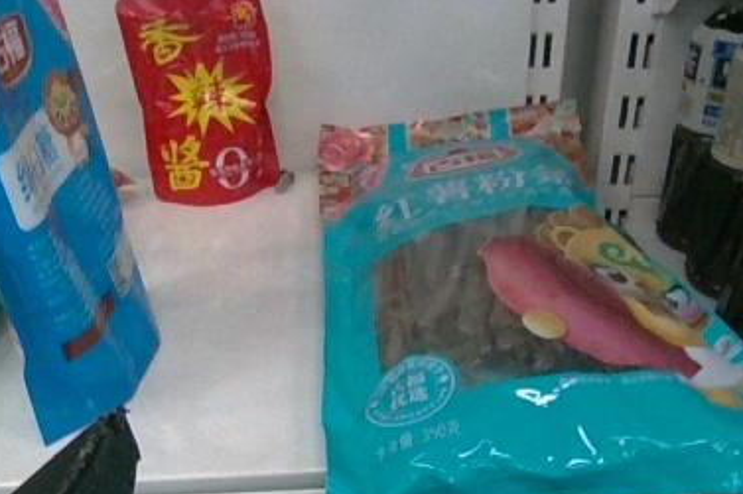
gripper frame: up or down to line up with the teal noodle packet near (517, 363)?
down

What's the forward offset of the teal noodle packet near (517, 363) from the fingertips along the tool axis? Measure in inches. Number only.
7.8

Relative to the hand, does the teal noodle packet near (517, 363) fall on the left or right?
right

